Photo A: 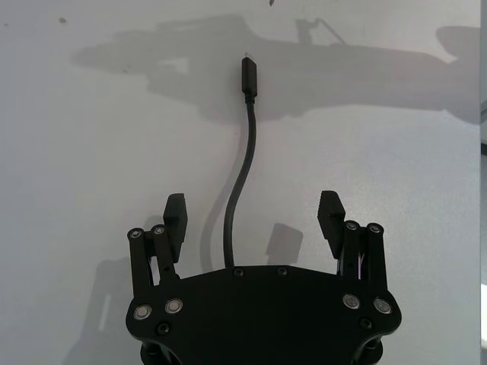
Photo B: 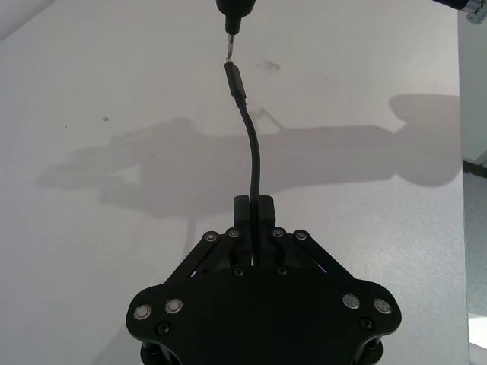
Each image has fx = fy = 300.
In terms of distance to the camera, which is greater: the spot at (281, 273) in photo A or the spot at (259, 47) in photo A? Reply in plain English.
The spot at (259, 47) in photo A is deeper.
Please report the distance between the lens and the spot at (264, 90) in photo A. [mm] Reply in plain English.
The camera is 231 mm from the spot at (264, 90) in photo A.
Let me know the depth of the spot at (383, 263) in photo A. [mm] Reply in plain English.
Somewhere near 135 mm.
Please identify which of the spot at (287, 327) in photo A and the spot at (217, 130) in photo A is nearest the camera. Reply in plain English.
The closer one is the spot at (287, 327) in photo A.
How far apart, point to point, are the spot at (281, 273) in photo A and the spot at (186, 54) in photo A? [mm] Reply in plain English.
About 191 mm, straight-line.
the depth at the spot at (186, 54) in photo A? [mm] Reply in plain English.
About 235 mm from the camera.
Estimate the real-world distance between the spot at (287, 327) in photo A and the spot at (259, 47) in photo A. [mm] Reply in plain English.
220 mm or so.
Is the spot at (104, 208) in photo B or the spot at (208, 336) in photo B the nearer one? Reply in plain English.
The spot at (208, 336) in photo B is in front.
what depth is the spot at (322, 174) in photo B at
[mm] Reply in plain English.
271 mm or so.
